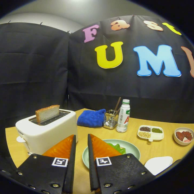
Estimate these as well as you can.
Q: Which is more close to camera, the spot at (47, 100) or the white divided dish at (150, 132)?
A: white divided dish at (150, 132)
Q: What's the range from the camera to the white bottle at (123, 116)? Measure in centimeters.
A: 44.4
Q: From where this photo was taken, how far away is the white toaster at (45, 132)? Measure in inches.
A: 6.8
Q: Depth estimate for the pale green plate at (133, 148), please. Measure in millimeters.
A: 274
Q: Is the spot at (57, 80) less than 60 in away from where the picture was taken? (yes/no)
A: Yes.
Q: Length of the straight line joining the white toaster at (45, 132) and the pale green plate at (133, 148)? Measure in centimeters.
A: 32.6
